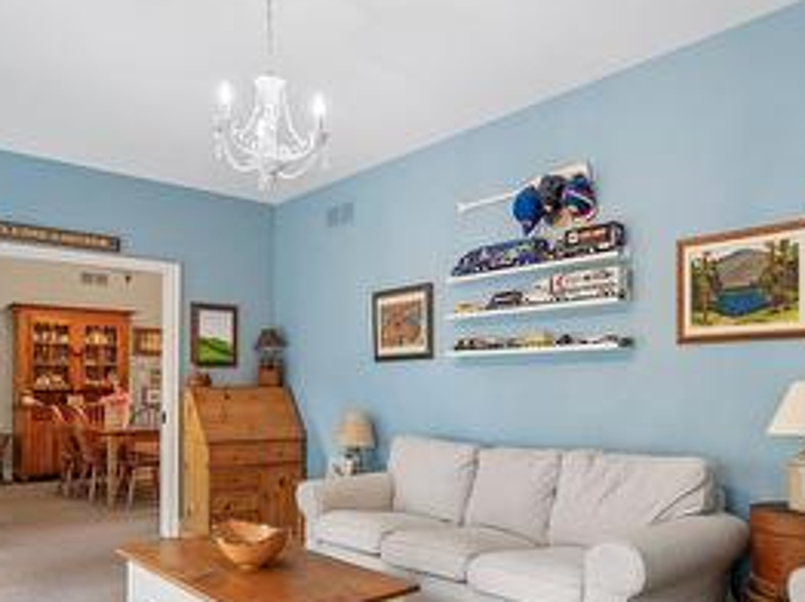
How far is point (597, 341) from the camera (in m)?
3.498
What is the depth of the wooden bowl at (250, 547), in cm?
262.3
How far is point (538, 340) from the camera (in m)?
3.794
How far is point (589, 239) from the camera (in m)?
3.521
